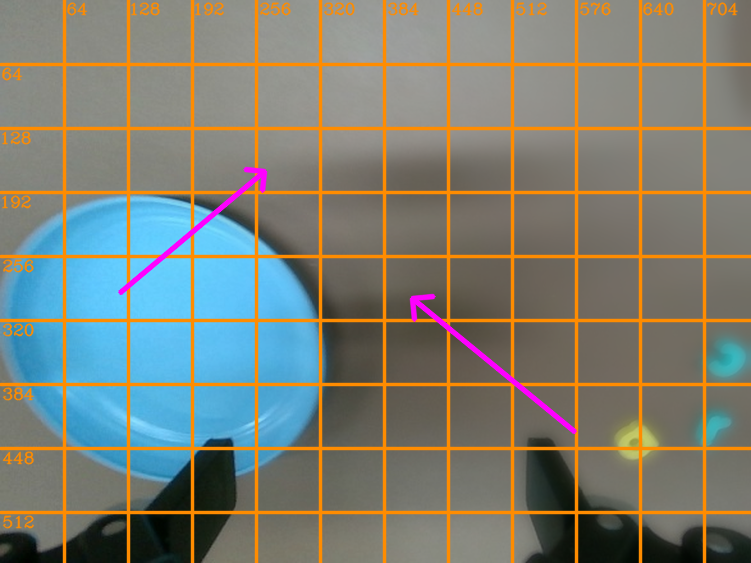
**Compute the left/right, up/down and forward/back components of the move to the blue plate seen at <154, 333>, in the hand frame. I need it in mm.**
162 millimetres to the left / 0 millimetres up / 163 millimetres forward.

